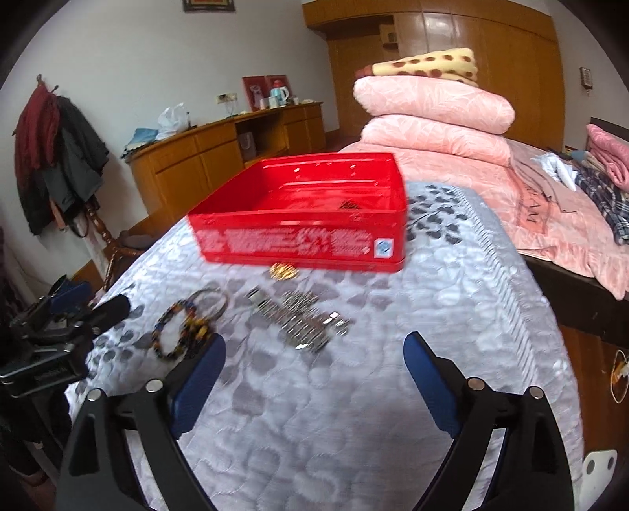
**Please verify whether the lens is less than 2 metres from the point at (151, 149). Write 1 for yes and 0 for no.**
1

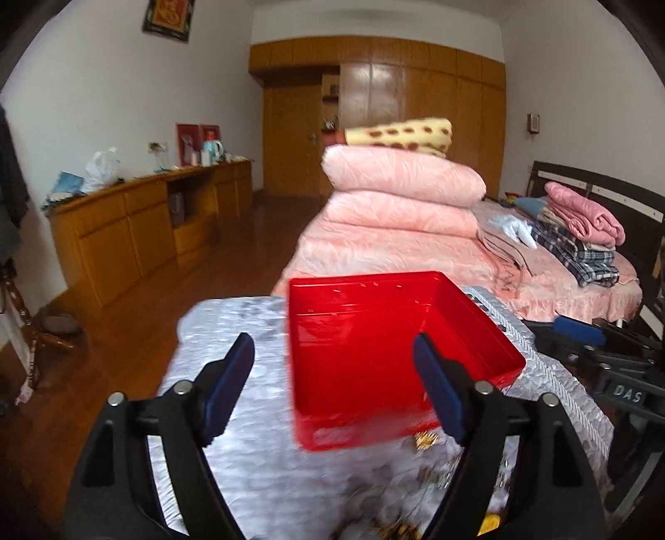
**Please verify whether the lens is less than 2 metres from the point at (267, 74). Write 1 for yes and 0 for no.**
0

